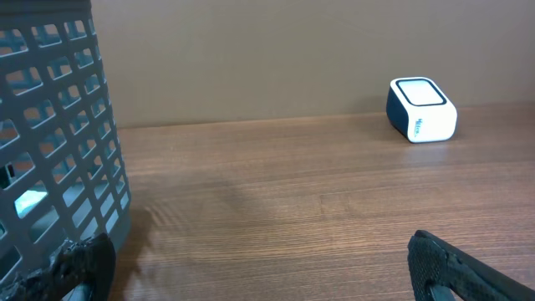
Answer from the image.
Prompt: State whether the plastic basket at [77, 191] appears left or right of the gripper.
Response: left

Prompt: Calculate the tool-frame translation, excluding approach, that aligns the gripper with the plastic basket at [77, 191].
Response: left by 161 mm, down by 59 mm

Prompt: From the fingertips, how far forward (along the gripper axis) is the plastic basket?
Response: 118 mm

